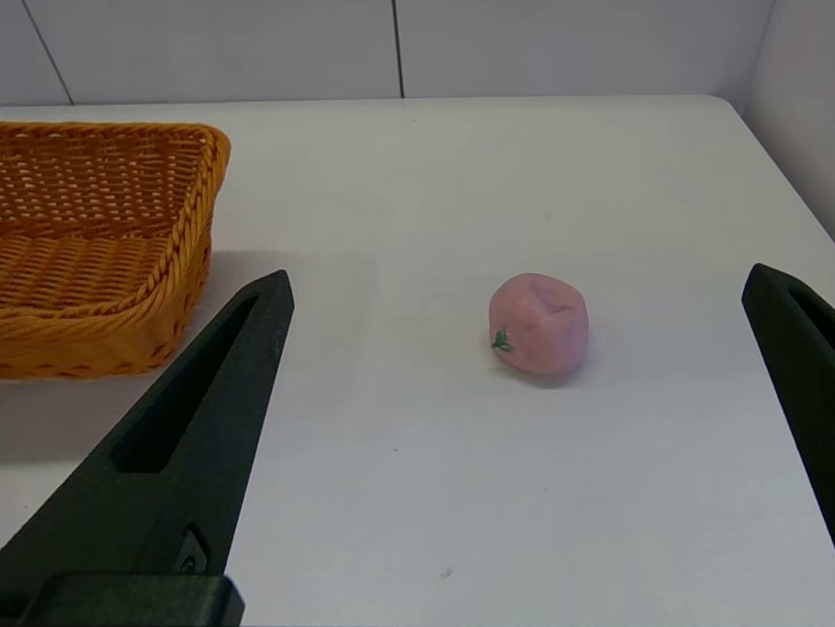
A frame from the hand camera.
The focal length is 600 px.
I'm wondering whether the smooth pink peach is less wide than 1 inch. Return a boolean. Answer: False
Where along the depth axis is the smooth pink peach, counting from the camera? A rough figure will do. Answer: Around 14 inches.
